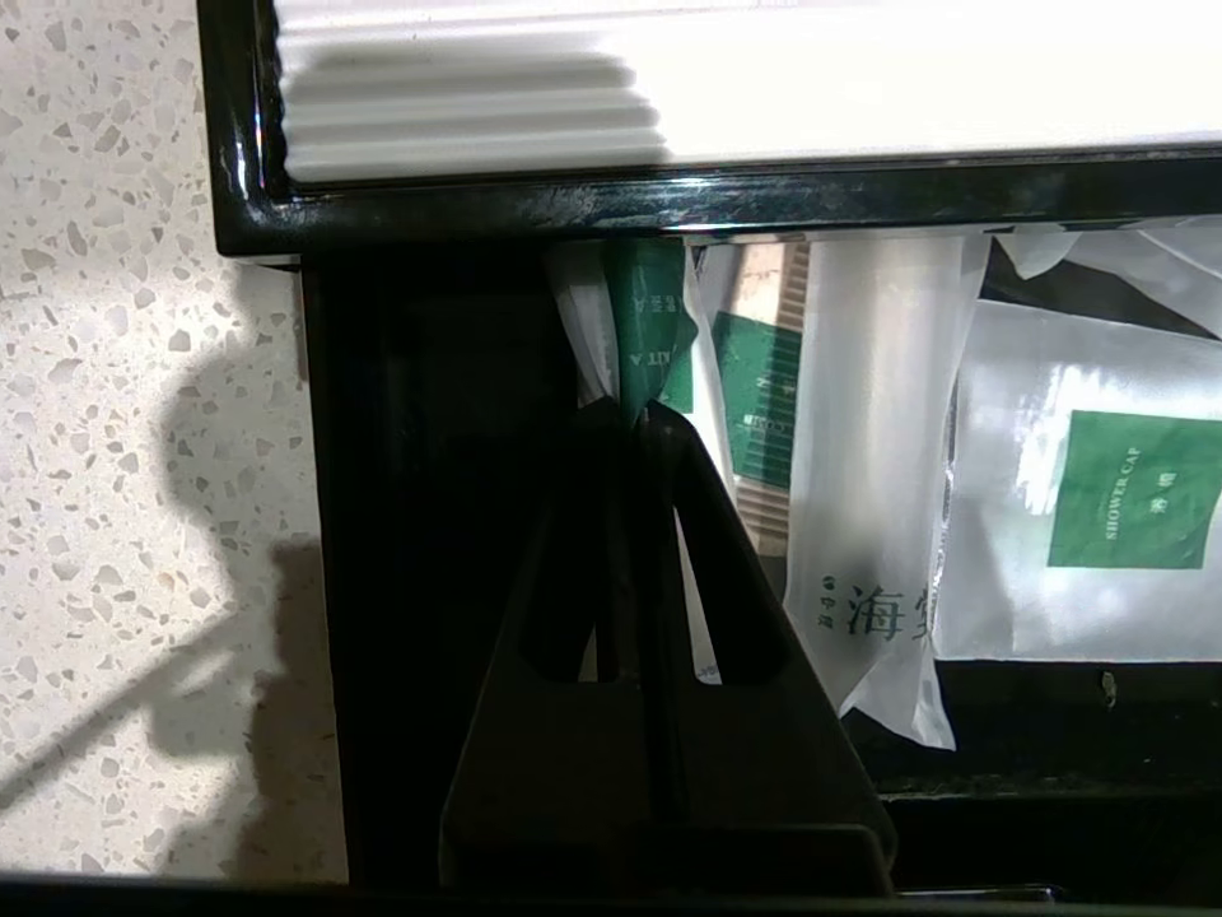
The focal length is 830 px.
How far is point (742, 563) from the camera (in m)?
0.100
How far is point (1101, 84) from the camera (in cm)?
10.8
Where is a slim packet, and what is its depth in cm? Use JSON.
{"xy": [648, 324], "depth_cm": 13.1}
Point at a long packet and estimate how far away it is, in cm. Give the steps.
Pixel: (868, 485)
Edge pixels: (790, 477), (948, 489)
Size in the image = √((948 - 790)² + (489 - 477)²) = 158 px
Real size ≈ 2.9 cm
Depth = focal length · real size / size in the image = 830 · 2.9 / 158 = 15.2 cm
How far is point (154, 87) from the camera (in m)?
0.168
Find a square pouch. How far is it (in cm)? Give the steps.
Pixel: (1143, 497)
Edge pixels: (1143, 661), (1173, 334)
Size in the image = √((1173 - 1143)² + (661 - 334)²) = 328 px
Real size ≈ 6.3 cm
Depth = focal length · real size / size in the image = 830 · 6.3 / 328 = 15.9 cm
